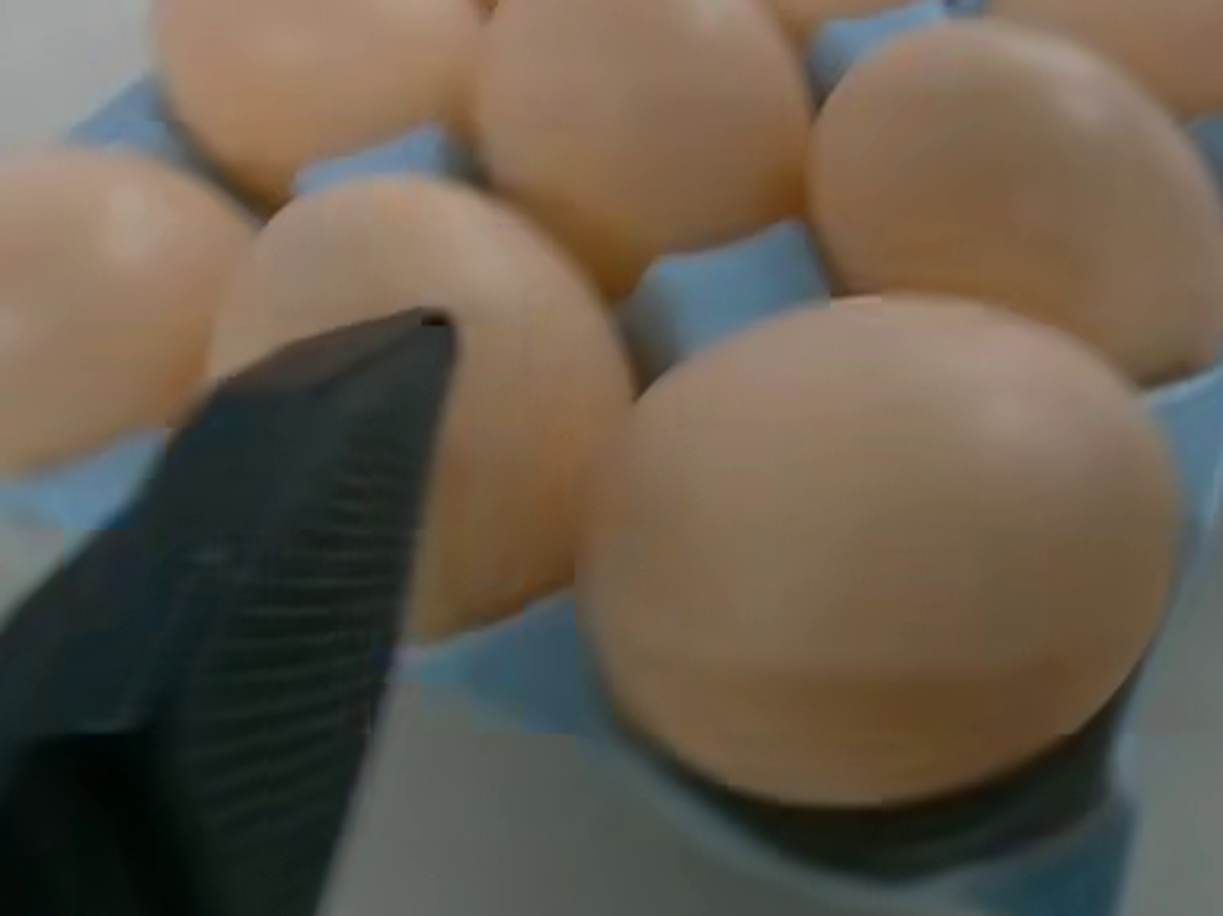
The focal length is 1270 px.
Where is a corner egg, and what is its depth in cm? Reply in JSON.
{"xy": [882, 547], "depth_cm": 8.3}
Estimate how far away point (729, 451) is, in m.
0.088
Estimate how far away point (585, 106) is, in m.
0.146
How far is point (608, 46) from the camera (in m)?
0.147
